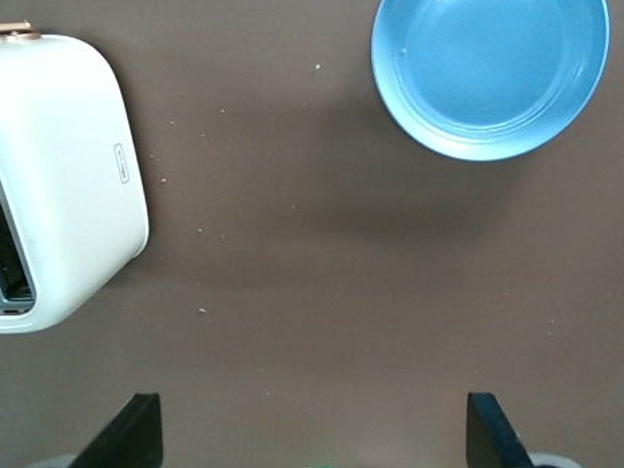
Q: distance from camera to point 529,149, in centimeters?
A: 44.6 centimeters
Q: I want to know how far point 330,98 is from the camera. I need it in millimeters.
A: 484 millimeters
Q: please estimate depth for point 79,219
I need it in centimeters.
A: 43.5 centimeters
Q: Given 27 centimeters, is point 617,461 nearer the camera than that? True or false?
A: false
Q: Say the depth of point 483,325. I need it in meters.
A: 0.565 meters
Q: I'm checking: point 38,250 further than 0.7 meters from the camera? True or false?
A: false
